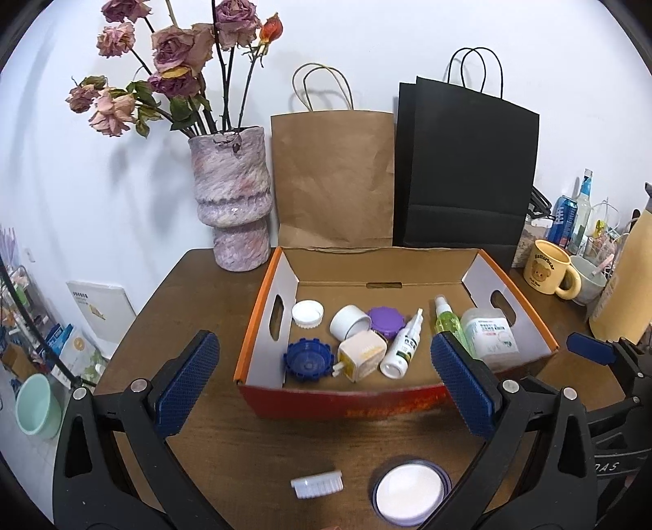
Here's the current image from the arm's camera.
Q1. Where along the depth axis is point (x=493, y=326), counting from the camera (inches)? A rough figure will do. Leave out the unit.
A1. 10

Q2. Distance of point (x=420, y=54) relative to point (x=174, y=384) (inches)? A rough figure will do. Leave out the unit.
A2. 21

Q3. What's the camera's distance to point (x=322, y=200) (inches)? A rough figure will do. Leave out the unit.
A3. 16

